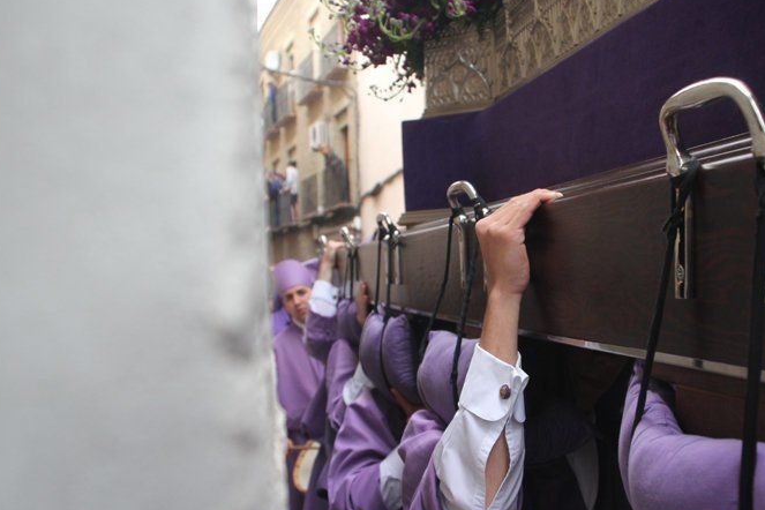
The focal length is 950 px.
**Question:** Give me the depth of the purple cushion seen at (442,373). No need to be exact. Tell me briefly.
**Answer:** Its depth is about 1.6 m.

**Question:** Which object lies further away from the lens, the metal ring seen at (705,97) or the white shirt sleeve seen at (477,444)? Tell me briefly.
**Answer:** The white shirt sleeve, I'd say.

**Question:** Pick the nearer of the shirt cuff seen at (494,388) and the black strap seen at (665,276). Tell me briefly.
**Answer:** The black strap is nearer.

**Question:** Estimate how far from the lens the spot at pixel (569,382) is. No need to be exact. Tell me briefly.
**Answer:** It's about 1.6 m away.

**Question:** Compare the spot at pixel (119,350) with the spot at pixel (576,370): which one is closer to the camera? Tell me briefly.
**Answer:** The spot at pixel (119,350) is closer to the camera.

**Question:** Please compute the straight-line distance between the metal ring seen at (705,97) and the spot at pixel (576,370). No need to be exact. Tell me briefly.
**Answer:** Close to 0.8 m.

**Question:** Quick check: how far is the shirt cuff seen at (494,388) from the black strap seen at (665,276)? No need to be exact. Tell me briefly.
**Answer:** I'd say 0.4 m.

**Question:** Is the spot at pixel (173,156) less than 0.38 m out from the lens? (yes/no)
**Answer:** no

